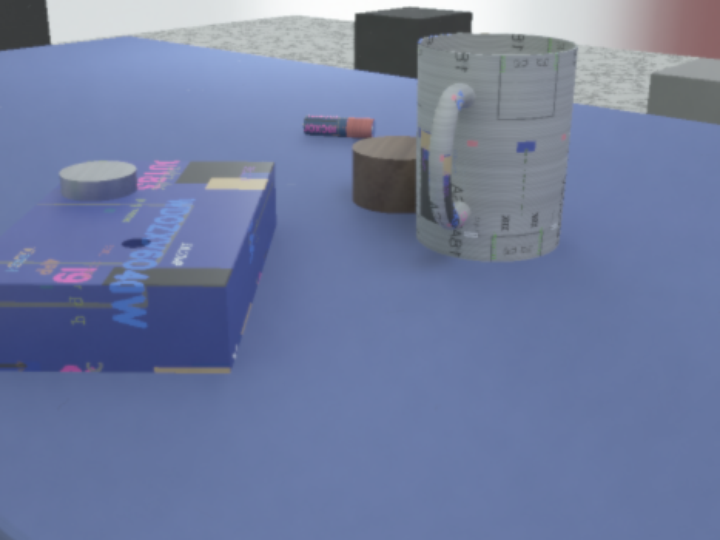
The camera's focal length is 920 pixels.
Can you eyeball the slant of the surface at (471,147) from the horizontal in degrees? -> 89
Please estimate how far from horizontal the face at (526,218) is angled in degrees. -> 89
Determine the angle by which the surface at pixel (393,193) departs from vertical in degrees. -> 0
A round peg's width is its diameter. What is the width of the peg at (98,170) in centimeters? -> 3.4
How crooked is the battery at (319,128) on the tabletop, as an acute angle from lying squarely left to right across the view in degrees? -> 12
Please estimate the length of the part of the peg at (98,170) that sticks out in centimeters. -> 0.9
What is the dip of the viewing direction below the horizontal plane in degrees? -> 22
